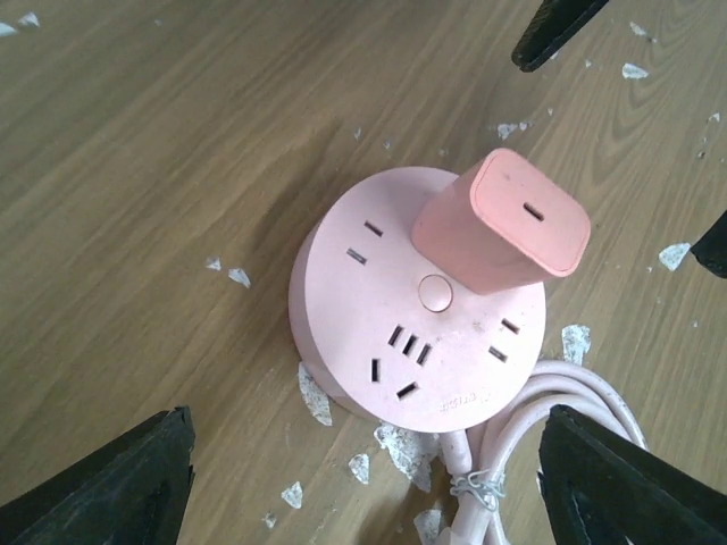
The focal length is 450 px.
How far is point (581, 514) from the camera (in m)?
0.081
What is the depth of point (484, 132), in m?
0.226
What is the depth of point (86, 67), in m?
0.169
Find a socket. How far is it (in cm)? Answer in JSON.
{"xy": [417, 352], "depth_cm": 15.9}
